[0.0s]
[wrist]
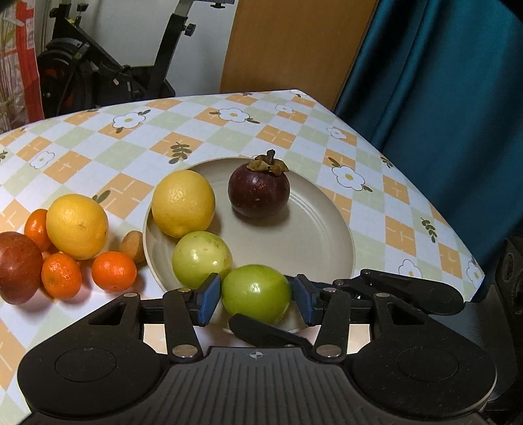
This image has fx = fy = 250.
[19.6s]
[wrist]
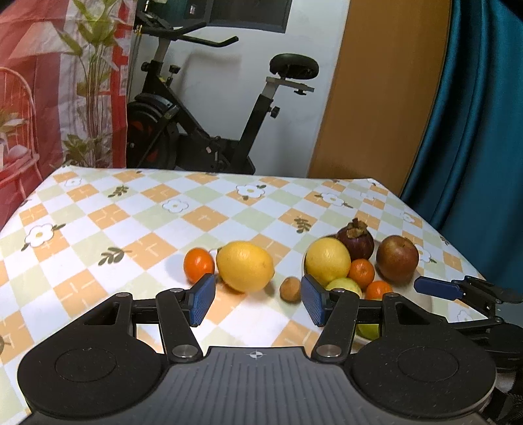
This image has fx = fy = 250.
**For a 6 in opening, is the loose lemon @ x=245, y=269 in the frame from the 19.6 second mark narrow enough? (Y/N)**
Y

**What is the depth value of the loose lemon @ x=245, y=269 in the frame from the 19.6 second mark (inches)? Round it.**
Approximately 9 in.

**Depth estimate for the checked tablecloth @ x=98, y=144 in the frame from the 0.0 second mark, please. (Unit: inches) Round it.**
Roughly 11 in.

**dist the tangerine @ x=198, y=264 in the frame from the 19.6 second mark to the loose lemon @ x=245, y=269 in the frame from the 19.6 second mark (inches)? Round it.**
I get 2 in.

